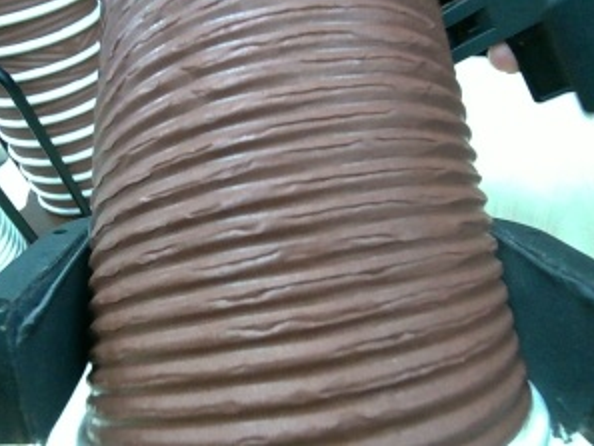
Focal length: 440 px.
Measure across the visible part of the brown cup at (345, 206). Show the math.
Physical size: about 6.2 cm
Edge pixels: (95, 206), (483, 206)
Size in pixels = 483 - 95 = 388 px
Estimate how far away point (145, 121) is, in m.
0.063
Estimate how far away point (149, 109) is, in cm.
6.3
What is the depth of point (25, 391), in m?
0.061
